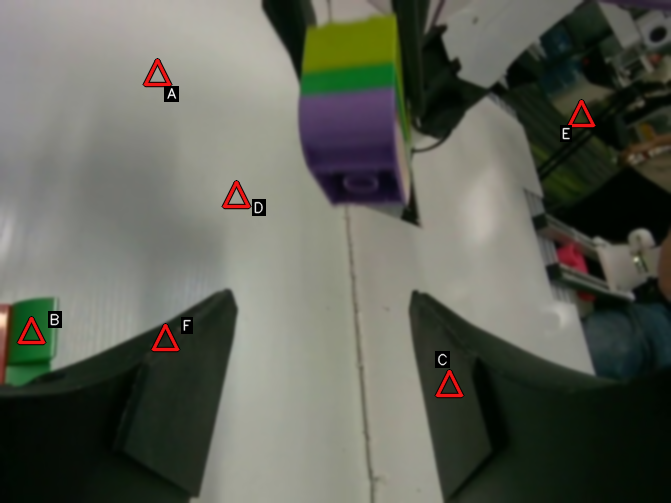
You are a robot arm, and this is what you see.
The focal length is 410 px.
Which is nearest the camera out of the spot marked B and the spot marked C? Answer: spot marked C
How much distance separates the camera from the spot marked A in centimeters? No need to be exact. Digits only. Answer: 36
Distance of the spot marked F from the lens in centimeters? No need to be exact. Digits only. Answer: 10
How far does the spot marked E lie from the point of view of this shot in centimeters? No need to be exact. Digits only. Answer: 427
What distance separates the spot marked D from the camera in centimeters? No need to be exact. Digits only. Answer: 37
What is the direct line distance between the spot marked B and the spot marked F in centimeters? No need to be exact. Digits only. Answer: 16
